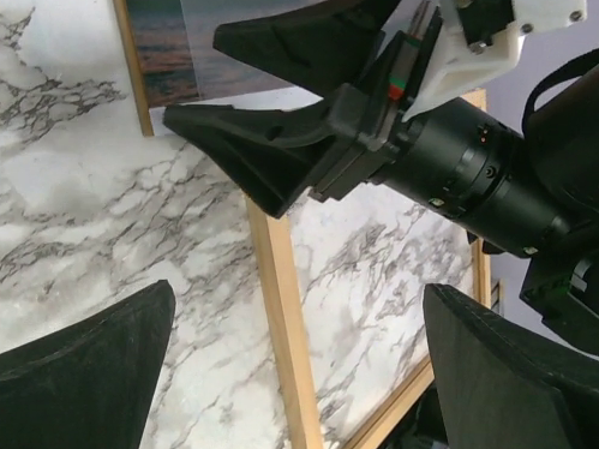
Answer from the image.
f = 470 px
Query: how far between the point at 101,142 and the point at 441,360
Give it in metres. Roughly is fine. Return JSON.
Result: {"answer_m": 0.22}
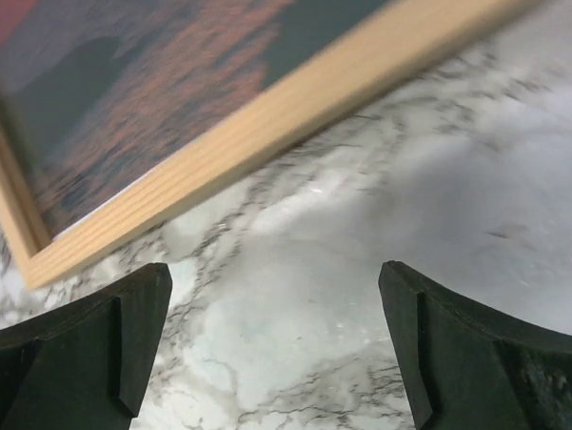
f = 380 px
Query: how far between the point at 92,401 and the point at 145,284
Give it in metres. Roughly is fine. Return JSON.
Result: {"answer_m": 0.04}
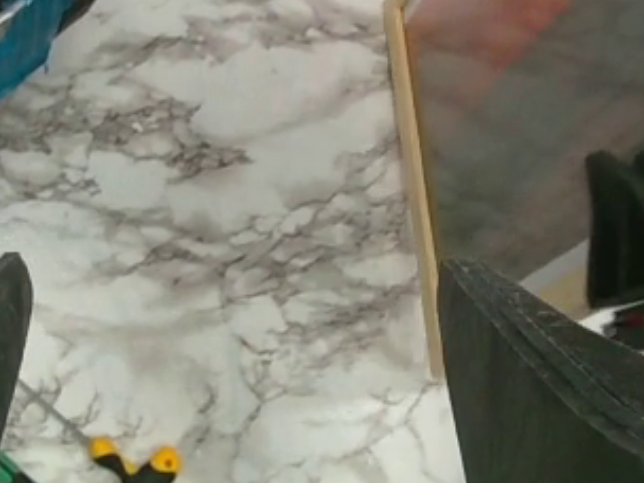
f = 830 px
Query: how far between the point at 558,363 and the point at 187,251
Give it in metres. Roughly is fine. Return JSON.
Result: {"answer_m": 0.49}
